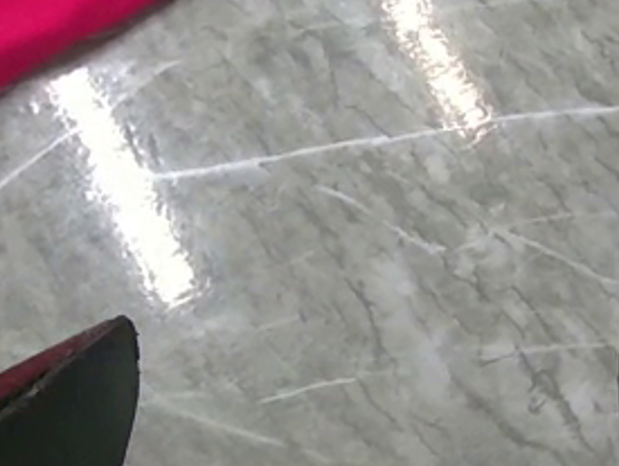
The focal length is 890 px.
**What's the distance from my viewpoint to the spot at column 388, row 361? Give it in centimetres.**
Approximately 28.2 cm

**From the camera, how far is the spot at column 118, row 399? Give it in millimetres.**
Approximately 143 mm

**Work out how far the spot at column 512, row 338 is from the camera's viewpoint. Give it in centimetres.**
Approximately 27.6 cm

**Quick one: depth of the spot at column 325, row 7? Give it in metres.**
Approximately 0.297 m

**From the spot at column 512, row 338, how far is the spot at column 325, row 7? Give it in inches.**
Approximately 4.9 in

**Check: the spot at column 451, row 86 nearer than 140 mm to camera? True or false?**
False

